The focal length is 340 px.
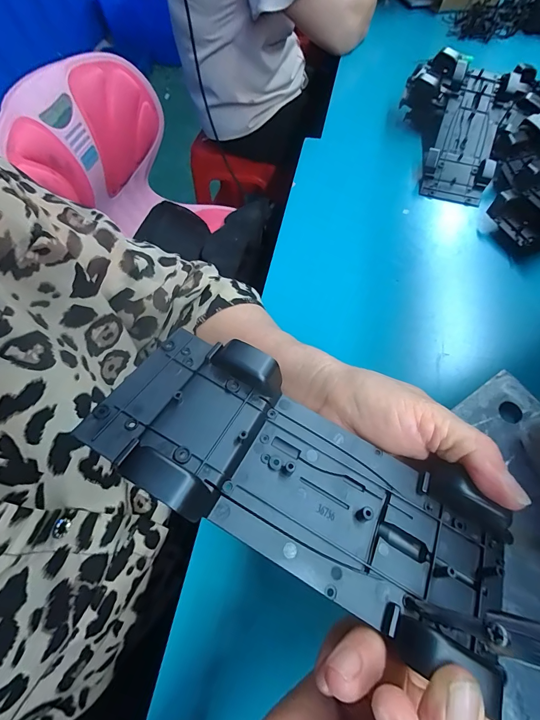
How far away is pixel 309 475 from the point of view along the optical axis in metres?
0.169

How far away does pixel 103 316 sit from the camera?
0.828ft

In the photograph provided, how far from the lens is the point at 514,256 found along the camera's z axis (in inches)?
13.45

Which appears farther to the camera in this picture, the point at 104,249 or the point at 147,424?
the point at 104,249

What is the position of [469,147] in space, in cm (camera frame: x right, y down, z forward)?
(25.5, -27.1, 39.4)

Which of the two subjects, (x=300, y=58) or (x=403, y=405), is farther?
(x=300, y=58)

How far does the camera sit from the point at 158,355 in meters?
0.183

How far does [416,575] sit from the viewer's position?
0.155 meters

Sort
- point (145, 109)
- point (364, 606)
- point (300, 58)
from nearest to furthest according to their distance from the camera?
point (364, 606) < point (145, 109) < point (300, 58)

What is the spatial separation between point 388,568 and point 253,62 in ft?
2.988

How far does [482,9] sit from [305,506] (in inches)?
36.98

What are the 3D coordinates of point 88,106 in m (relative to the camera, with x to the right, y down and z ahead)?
(-0.274, -0.388, 0.514)

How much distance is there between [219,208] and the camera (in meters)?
0.754

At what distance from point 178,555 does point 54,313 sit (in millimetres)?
266

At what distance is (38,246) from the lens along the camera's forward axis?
20.6 centimetres

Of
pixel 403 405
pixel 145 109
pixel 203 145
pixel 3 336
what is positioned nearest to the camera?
pixel 403 405

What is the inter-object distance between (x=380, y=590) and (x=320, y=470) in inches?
2.05

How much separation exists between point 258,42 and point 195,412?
84.7 centimetres

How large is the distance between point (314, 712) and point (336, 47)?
0.838m

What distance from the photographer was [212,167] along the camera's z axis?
95.2 centimetres

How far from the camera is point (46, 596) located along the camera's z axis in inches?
8.87

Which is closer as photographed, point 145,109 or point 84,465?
point 84,465

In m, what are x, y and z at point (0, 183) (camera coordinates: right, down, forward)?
(-0.150, -0.100, 0.197)
